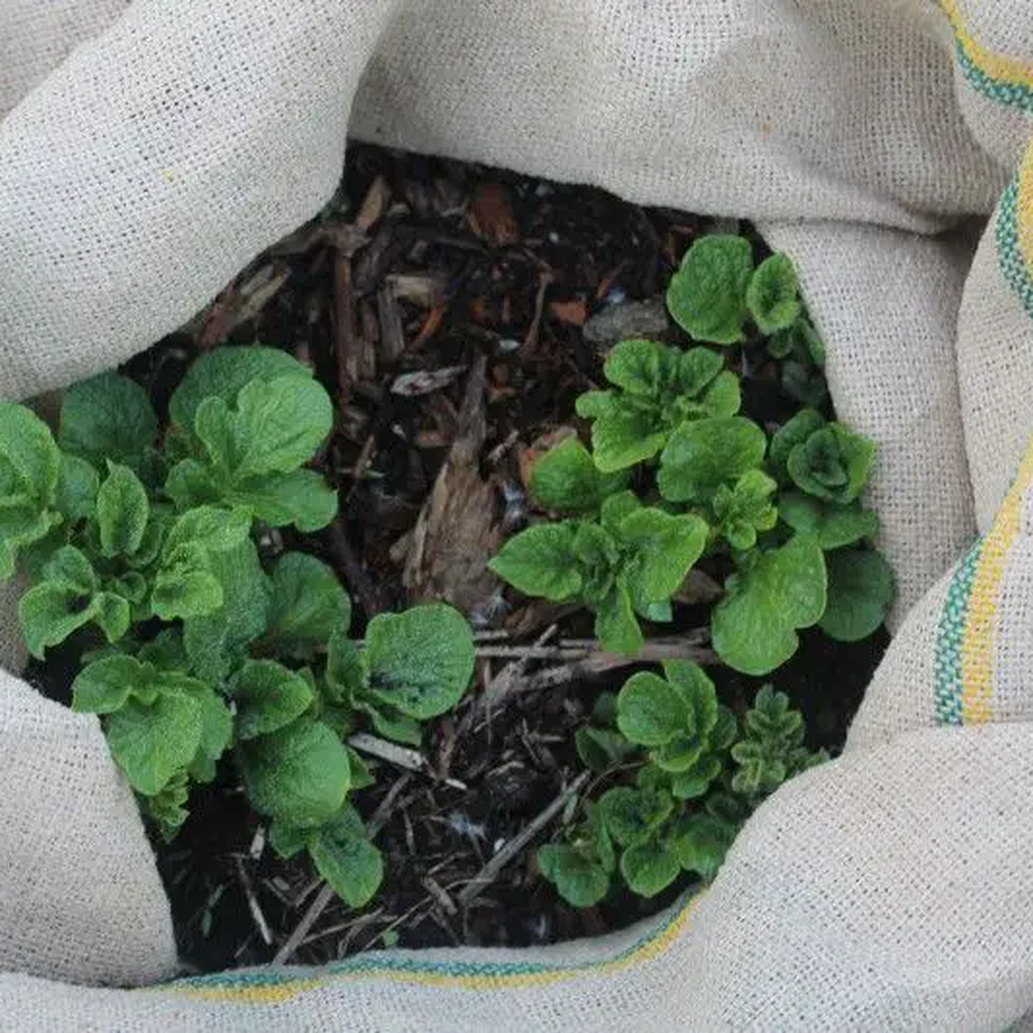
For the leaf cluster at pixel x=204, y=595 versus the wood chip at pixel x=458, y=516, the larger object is the leaf cluster.
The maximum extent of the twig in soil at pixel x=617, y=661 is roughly 85 millimetres.
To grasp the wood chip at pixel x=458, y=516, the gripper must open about 31 millimetres.
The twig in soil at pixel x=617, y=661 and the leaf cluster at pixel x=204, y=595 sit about 200 millimetres from each other.
